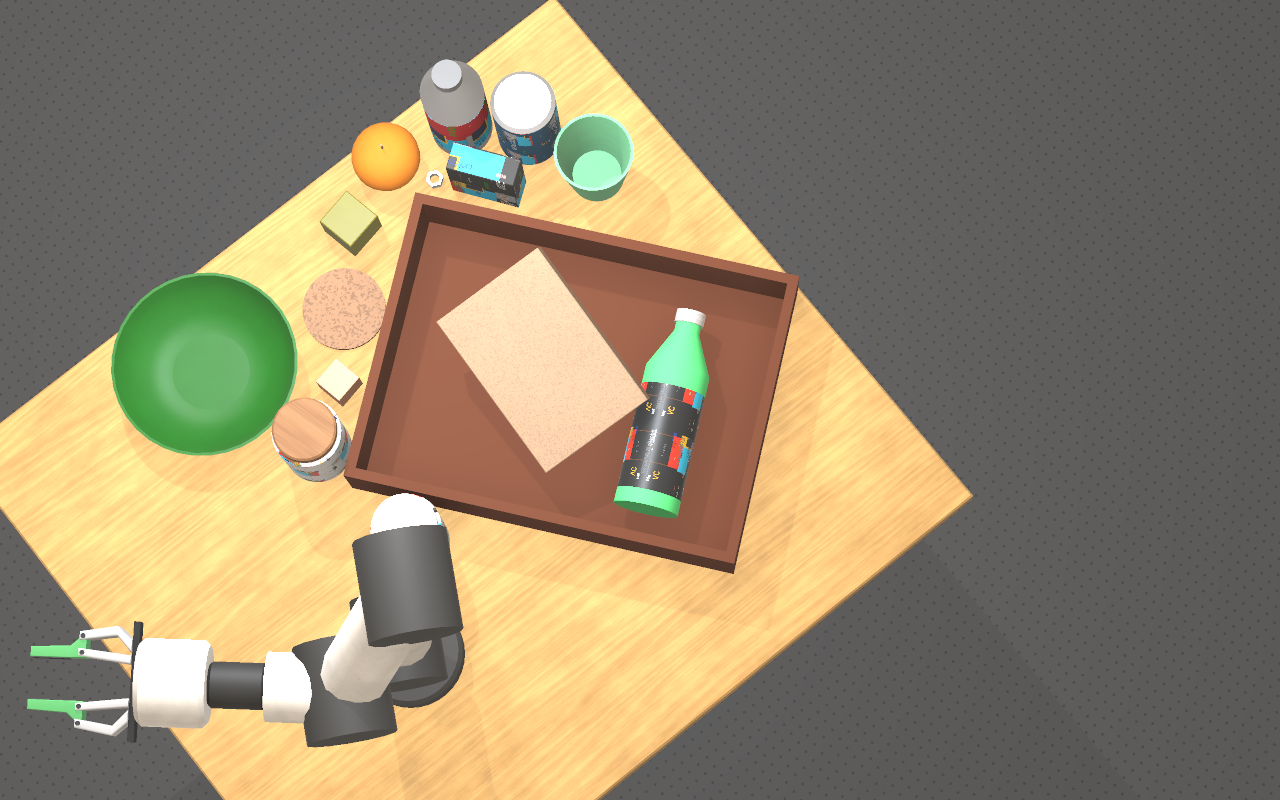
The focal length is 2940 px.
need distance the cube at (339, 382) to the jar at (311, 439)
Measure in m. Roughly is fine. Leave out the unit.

0.1

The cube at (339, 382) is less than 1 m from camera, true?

nope

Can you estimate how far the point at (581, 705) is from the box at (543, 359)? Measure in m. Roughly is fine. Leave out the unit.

0.4

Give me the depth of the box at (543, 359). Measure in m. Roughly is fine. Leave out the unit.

2.9

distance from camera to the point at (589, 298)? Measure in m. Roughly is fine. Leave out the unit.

3.0

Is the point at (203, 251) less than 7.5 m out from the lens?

yep

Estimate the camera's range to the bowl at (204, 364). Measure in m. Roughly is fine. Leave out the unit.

3.0

